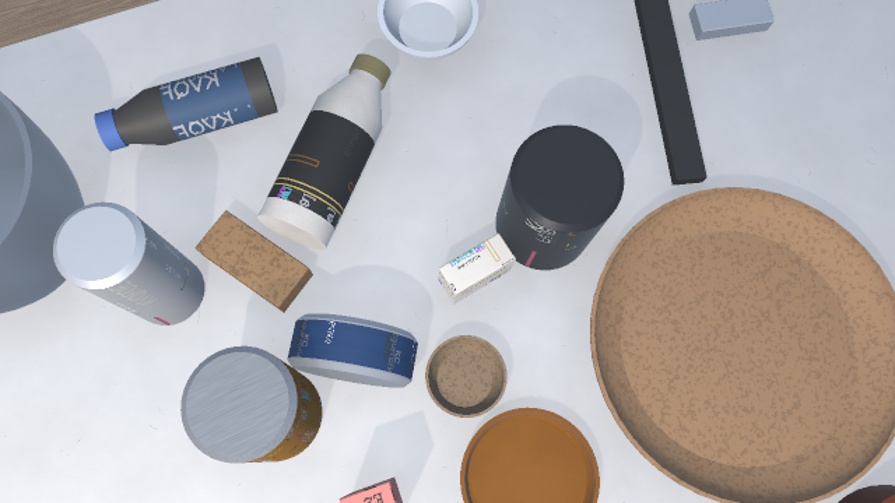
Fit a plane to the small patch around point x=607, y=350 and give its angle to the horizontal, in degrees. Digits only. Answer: 32
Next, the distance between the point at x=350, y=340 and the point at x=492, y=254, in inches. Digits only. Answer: 5
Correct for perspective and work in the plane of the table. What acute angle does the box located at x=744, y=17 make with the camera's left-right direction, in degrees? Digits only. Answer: 10
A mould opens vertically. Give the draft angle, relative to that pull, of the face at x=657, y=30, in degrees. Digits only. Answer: 90
